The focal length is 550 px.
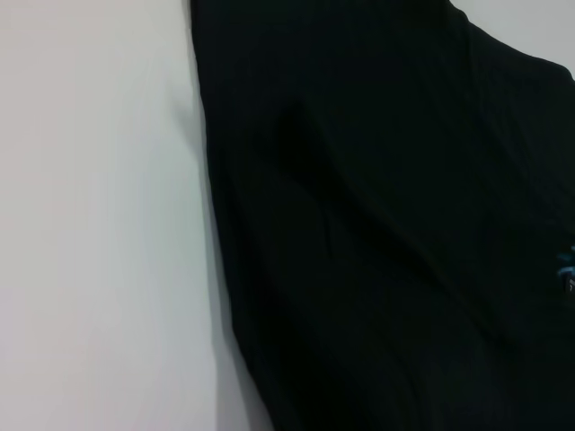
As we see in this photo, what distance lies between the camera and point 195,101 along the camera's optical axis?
255 millimetres

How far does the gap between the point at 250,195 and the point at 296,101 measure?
0.284ft

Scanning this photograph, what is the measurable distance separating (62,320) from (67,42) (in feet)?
0.39

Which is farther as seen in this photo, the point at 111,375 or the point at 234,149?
the point at 234,149

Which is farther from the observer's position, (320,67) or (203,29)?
(320,67)

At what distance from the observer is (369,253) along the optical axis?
28.7cm

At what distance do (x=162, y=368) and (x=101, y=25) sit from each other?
0.15m

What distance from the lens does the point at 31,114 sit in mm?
199

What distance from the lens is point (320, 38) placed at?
362 mm

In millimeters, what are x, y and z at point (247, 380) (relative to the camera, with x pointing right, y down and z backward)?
(-12, 59, -200)

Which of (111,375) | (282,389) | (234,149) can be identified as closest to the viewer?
(111,375)

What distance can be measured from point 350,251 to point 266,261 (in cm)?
6.3

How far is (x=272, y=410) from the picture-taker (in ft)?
0.66

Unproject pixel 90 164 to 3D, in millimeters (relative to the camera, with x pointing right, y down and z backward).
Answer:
(-71, -20, -204)

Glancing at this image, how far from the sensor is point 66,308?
0.567ft

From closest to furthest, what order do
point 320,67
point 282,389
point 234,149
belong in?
point 282,389, point 234,149, point 320,67

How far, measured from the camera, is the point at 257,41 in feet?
1.02

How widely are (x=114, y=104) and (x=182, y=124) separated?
0.03m

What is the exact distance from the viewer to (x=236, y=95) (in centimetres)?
27.5

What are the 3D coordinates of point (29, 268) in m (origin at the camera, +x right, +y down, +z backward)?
(-0.078, 0.016, -0.172)

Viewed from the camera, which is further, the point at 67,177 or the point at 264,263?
the point at 264,263

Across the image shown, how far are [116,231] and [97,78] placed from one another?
0.07 metres

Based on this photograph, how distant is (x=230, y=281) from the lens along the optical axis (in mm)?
217
